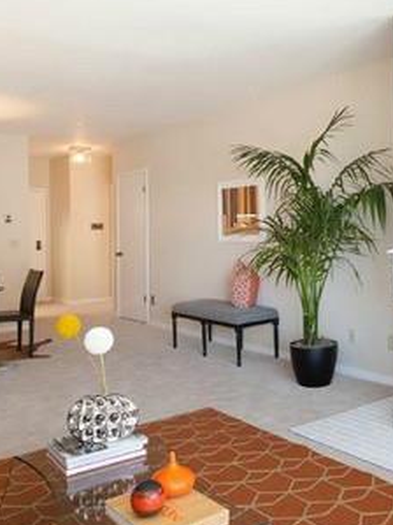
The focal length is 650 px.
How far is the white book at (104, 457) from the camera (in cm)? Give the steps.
Endpoints: (50, 457), (146, 452)
Actual size ≈ 37.9 cm
Apparent size = √((146 - 50)² + (457 - 452)²) = 96 px
Depth = focal length · actual size / apparent size = 650 · 37.9 / 96 = 256.6 cm
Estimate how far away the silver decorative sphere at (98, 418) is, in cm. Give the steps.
Endpoints: (65, 421), (139, 421)
Actual size ≈ 29.9 cm
Apparent size = 139 - 65 = 74 px
Depth = focal length · actual size / apparent size = 650 · 29.9 / 74 = 262.6 cm
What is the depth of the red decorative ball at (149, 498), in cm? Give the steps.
Endpoints: (147, 478), (147, 517)
Actual size ≈ 12.6 cm
Apparent size = 517 - 478 = 39 px
Depth = focal length · actual size / apparent size = 650 · 12.6 / 39 = 210.0 cm
